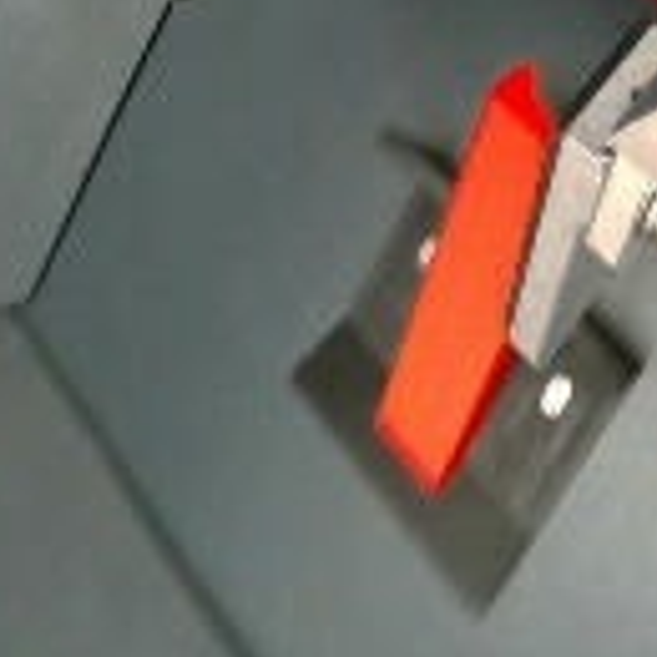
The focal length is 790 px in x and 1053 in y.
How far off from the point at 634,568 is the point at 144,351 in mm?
275

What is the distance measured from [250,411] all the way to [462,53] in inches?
7.11

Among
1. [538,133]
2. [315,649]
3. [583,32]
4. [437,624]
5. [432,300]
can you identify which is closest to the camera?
[538,133]

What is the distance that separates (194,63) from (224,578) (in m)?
0.22

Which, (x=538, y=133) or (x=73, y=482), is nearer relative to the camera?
(x=538, y=133)

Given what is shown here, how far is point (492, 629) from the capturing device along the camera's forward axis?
0.38 meters

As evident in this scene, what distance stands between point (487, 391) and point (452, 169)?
0.270 ft

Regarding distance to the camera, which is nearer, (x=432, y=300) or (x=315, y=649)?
(x=432, y=300)

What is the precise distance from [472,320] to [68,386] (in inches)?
11.30

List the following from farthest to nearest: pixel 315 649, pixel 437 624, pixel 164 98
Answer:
pixel 164 98 > pixel 315 649 > pixel 437 624

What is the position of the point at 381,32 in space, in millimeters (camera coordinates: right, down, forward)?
(27, -112, 392)

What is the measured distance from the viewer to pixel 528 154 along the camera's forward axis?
0.26m

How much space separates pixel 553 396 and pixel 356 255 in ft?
0.37

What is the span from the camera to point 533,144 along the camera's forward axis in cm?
25.4

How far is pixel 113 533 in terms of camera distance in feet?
1.48

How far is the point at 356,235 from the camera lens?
40.2cm

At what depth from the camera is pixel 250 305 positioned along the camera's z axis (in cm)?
43.1

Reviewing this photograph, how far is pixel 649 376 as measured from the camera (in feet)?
1.13

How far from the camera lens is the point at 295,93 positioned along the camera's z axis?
0.41 meters

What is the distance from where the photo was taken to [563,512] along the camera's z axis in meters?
0.36

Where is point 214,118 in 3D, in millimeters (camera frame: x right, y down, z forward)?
(-64, -88, 437)

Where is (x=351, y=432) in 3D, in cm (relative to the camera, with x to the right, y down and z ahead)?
(1.1, 3.6, 37.0)

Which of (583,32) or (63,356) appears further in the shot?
(63,356)
